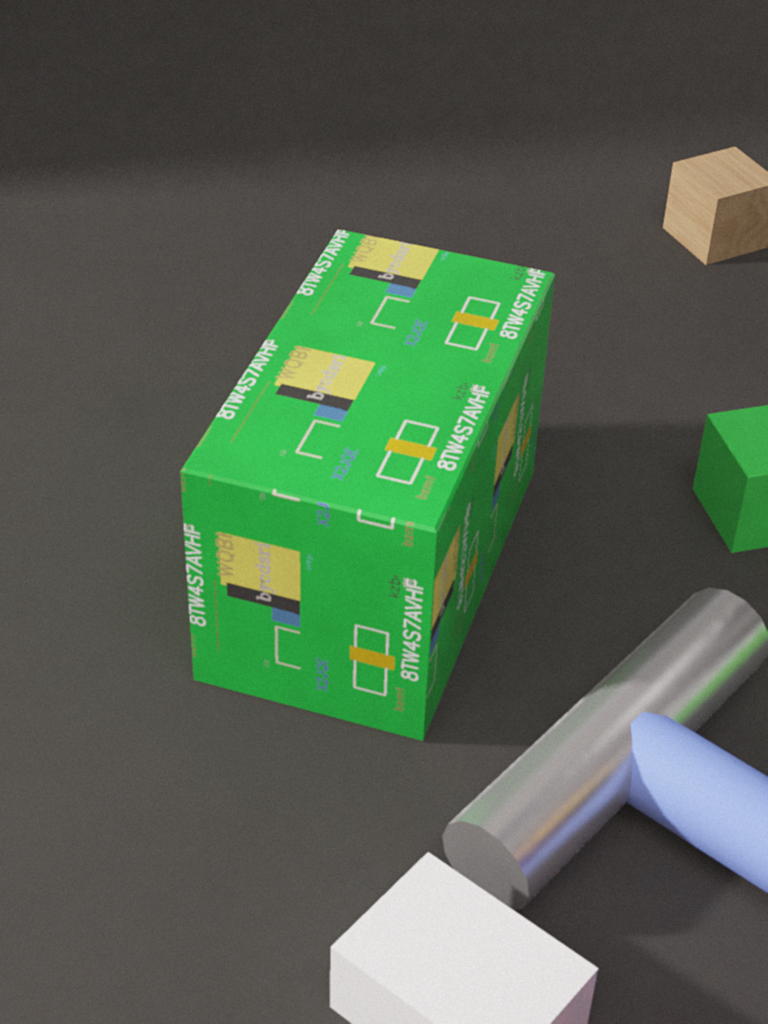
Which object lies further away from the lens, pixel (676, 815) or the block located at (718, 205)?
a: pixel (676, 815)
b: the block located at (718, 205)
b
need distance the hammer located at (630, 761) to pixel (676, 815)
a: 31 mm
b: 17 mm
b
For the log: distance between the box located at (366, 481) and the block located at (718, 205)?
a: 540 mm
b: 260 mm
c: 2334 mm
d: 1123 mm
b
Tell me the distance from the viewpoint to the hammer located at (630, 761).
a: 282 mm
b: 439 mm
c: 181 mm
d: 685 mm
b
